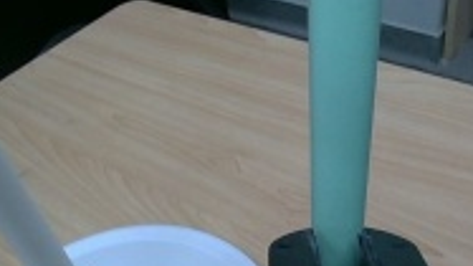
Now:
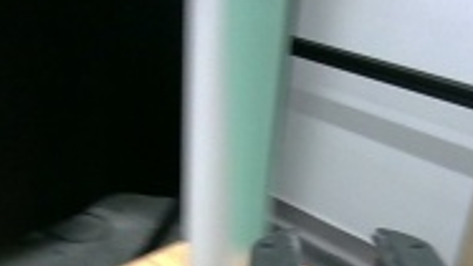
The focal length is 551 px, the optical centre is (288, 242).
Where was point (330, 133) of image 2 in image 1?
out of view
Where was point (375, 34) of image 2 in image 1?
out of view
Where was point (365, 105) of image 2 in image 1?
out of view
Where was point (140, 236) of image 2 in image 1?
hidden
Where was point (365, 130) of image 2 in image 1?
out of view
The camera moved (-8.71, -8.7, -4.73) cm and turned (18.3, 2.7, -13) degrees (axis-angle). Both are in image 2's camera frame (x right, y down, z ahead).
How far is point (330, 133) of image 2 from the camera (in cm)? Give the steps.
Match in image 1: out of view, so can't triangulate
Depth ≈ 173.8 cm
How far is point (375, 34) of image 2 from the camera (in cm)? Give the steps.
Match in image 1: out of view, so can't triangulate
Depth ≈ 153.5 cm
